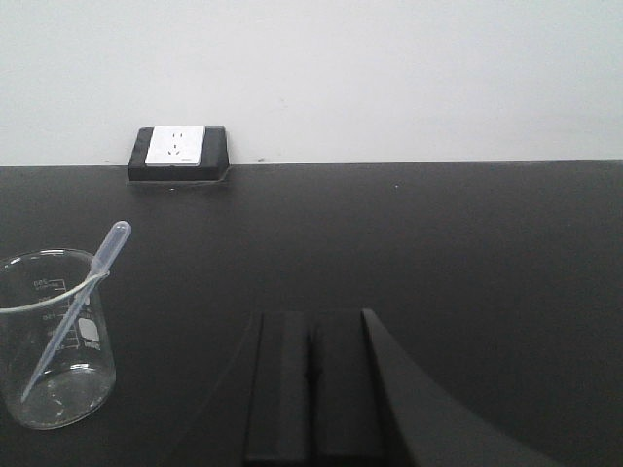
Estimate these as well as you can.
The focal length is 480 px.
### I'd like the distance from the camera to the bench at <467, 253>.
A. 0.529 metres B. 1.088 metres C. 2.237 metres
A

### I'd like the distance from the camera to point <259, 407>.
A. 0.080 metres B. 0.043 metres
A

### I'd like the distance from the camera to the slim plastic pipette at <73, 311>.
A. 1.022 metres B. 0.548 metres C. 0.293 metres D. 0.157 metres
C

